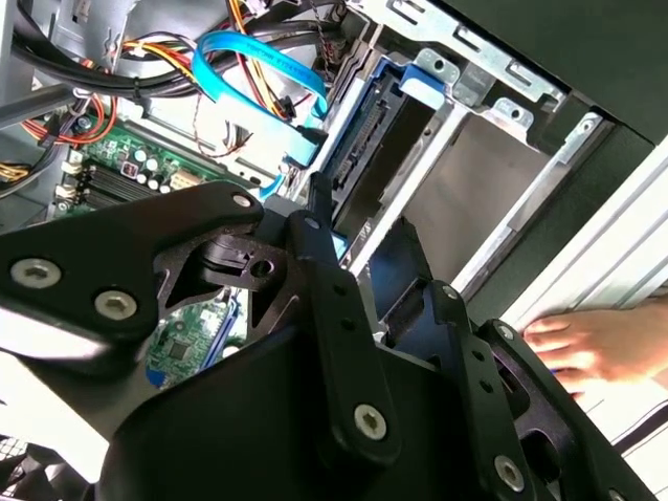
Q: So which is further, point (576,131) or point (369,409)?
A: point (576,131)
Q: Estimate the distance between the camera and the disk at (364,157). Give it in centimetres.
A: about 17.0 centimetres
Q: How far is the disk at (364,157) to point (515,414) (centimetres)?
A: about 10.8 centimetres
Q: how far past point (493,442) is point (517,57), depth-wise
Give it in centimetres.
A: about 6.5 centimetres
Q: Would you say point (381,453) is behind point (382,357), depth-wise, from the camera's view? Answer yes or no.
A: no
Q: How far is point (493,442) away from point (382,357) (centimetres)?
A: about 2.7 centimetres
